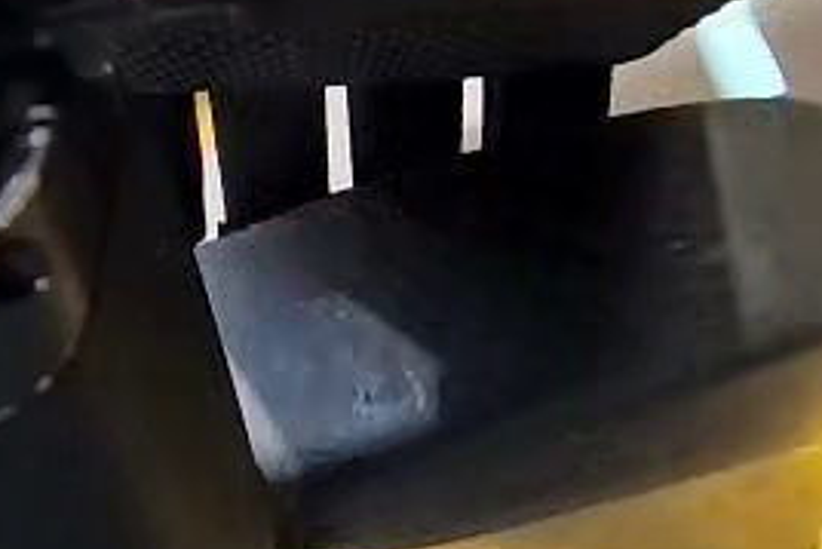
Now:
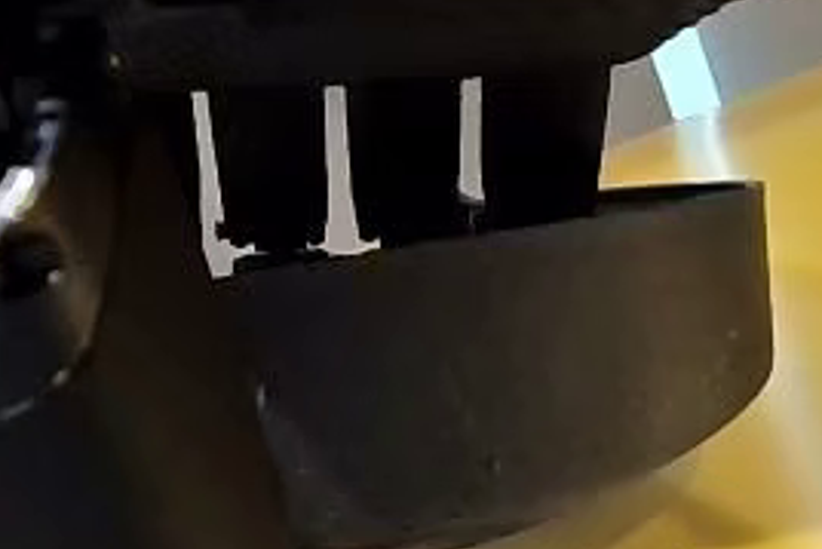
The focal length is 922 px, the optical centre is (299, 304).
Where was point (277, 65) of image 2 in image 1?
on the gripper
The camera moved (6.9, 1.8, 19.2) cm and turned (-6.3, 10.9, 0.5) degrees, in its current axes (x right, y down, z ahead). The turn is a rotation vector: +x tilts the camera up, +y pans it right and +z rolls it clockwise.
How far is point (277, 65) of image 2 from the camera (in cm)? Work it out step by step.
Same point in image 1: it moves with the camera, so can't triangulate
Depth ~ 7.4 cm
